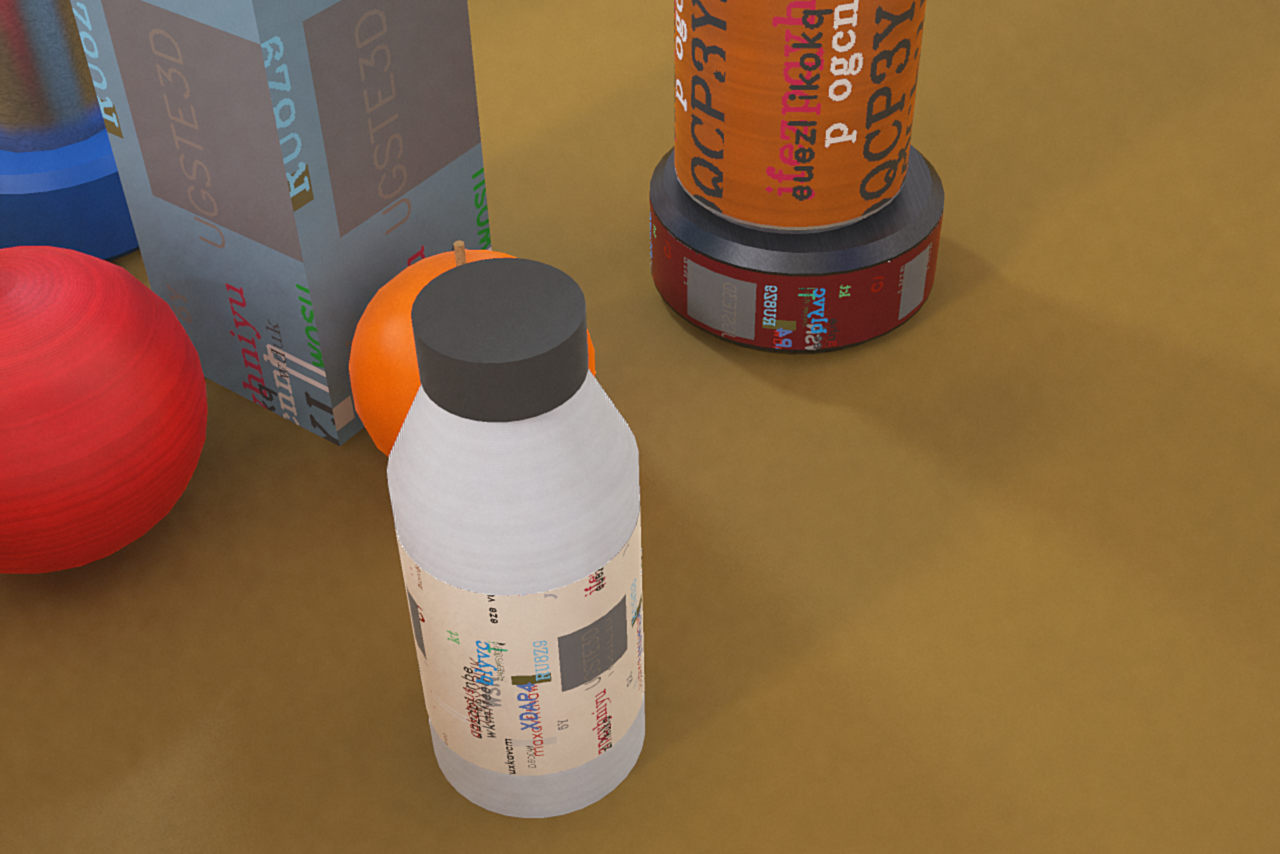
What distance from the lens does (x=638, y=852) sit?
31.8cm

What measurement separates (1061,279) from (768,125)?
120 millimetres

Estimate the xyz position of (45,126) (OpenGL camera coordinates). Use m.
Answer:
(-0.176, 0.089, -0.457)

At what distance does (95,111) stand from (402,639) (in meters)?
0.21

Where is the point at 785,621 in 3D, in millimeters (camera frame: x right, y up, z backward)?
(34, -46, -364)

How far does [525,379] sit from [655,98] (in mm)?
312

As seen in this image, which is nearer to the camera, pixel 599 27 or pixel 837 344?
pixel 837 344

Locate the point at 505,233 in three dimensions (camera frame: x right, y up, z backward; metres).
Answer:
(-0.042, 0.061, -0.487)

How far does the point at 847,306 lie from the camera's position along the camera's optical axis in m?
0.42

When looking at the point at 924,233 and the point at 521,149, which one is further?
the point at 521,149

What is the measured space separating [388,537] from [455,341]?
13.9 centimetres

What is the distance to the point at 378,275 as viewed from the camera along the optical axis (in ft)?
1.30

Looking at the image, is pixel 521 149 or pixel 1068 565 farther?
pixel 521 149

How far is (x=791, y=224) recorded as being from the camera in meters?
0.42

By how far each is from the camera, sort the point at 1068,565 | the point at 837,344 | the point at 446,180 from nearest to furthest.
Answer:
the point at 1068,565 → the point at 446,180 → the point at 837,344

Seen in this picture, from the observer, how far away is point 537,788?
31.7 centimetres

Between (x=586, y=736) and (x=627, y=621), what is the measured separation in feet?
0.09

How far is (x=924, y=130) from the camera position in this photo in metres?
0.53

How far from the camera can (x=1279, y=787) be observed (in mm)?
327

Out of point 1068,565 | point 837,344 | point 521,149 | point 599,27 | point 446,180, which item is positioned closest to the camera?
point 1068,565

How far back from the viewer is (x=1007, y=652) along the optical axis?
356 mm

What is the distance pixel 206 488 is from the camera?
40.1cm

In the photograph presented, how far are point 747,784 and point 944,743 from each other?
4.5 centimetres
